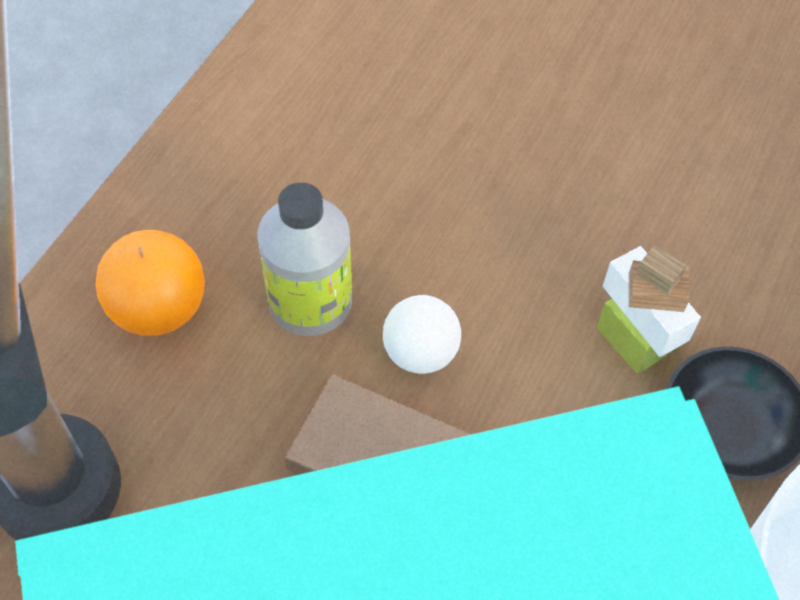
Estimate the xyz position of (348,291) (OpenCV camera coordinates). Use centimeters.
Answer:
(-3.8, -0.6, 86.0)

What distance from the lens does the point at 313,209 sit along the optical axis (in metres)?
0.775

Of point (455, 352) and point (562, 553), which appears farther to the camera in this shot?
point (455, 352)

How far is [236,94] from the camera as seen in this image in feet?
3.259

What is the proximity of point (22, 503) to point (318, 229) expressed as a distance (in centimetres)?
26.7

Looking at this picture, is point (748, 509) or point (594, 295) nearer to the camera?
point (748, 509)

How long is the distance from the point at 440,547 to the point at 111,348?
1.813 ft

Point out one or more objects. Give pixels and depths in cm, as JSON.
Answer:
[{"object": "bottle", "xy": [306, 261], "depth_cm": 79.4}, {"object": "block", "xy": [660, 270], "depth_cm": 78.3}]

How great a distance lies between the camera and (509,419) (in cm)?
84.2

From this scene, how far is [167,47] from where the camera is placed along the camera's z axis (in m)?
1.997

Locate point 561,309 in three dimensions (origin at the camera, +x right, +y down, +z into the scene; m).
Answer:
(0.124, 0.007, 0.890)

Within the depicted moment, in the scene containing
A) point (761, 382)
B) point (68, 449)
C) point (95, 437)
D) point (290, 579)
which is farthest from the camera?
point (761, 382)

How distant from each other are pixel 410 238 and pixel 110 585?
58.8 centimetres

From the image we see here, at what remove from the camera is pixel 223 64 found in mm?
1010

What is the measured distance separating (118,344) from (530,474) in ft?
1.812

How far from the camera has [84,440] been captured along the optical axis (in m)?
0.790

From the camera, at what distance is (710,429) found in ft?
2.742

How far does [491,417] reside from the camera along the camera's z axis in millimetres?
842
